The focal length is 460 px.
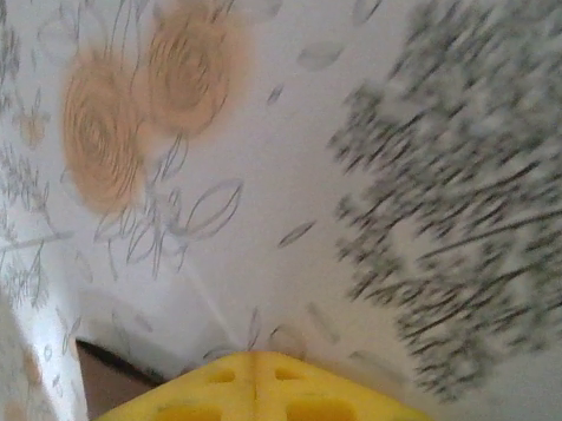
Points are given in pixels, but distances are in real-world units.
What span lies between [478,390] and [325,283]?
2.9 cm

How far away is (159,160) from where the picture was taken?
109 mm

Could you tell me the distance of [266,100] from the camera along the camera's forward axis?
0.283ft

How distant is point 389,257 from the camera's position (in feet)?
0.249

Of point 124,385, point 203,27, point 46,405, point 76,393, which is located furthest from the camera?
point 46,405

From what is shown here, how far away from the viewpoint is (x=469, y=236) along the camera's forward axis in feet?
0.221

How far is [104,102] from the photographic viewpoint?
4.75 inches

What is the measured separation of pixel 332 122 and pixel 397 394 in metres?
0.047

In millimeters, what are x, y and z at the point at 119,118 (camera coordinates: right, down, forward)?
(-42, -24, 117)

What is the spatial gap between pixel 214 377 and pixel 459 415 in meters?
0.040

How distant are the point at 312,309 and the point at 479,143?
42 mm

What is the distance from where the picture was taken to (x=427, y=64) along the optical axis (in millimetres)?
67

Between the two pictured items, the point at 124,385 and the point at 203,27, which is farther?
the point at 124,385

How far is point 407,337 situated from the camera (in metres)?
0.076

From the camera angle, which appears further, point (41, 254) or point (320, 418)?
point (41, 254)

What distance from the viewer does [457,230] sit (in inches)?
2.69

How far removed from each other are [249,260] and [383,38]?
50mm

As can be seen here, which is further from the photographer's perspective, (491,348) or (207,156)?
(207,156)

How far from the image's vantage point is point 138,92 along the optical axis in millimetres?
111

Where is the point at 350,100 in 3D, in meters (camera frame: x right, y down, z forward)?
(0.011, -0.018, 0.075)

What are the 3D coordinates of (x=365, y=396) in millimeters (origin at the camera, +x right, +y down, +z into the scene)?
(13, 29, 73)

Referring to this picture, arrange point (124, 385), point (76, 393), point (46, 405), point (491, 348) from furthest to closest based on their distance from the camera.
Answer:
point (46, 405)
point (76, 393)
point (124, 385)
point (491, 348)
